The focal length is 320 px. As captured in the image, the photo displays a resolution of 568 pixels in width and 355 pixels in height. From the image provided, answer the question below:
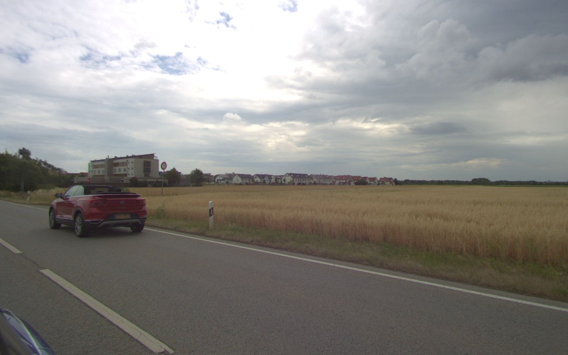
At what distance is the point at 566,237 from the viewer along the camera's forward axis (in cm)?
555

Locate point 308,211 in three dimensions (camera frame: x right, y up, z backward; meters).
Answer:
(0.85, -1.14, -11.09)

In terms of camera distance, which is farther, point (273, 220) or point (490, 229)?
point (273, 220)

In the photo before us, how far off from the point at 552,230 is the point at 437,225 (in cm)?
200

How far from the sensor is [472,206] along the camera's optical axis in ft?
32.8

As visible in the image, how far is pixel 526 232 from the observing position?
5954 millimetres

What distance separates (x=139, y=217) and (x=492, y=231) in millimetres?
8035

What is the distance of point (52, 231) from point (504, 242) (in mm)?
12463

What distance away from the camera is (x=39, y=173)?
114 feet

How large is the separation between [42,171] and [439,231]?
40.8m

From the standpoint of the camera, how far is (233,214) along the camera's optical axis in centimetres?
1172

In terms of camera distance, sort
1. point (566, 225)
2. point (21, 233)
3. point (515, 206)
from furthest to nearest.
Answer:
point (515, 206) > point (21, 233) > point (566, 225)

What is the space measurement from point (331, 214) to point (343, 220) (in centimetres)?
149

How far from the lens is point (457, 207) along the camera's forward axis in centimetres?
1069

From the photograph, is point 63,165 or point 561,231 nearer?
point 561,231

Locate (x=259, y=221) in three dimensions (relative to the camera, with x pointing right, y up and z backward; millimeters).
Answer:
(-801, -1426, -10639)

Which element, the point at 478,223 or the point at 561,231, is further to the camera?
the point at 478,223

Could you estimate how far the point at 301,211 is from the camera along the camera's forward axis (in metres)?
11.1

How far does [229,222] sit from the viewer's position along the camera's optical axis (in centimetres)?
1093

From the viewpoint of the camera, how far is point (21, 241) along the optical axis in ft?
27.2

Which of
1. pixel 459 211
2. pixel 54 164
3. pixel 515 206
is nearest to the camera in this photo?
pixel 459 211

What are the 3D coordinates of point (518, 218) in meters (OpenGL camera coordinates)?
(5.71, -0.96, -7.81)

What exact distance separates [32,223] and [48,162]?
2812 centimetres
